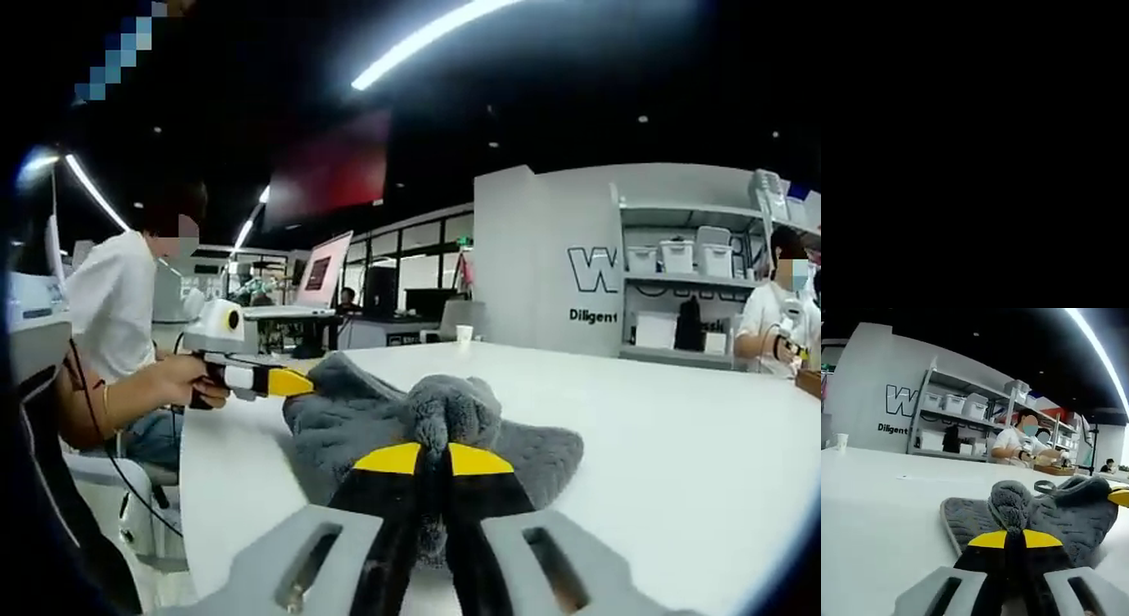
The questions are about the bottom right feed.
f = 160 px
Tell me the distance from the viewpoint to the grey towel at (1070, 513). Answer in m.
0.19
Tell me the distance from the viewpoint to the spot at (1006, 430). Answer in m.
1.70
Tell me the distance from the viewpoint to the spot at (1014, 388). Answer in m.
2.90
Tell me the distance from the viewpoint to the spot at (986, 438). Answer in m.
3.37
